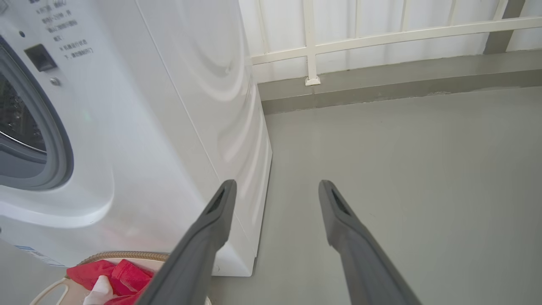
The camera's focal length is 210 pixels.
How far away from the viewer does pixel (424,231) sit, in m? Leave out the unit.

0.479

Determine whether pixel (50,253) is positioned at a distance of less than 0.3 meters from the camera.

no

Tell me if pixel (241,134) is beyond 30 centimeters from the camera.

yes

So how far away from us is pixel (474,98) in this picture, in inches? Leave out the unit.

34.0

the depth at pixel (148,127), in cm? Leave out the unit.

20.6

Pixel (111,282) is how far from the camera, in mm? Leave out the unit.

405

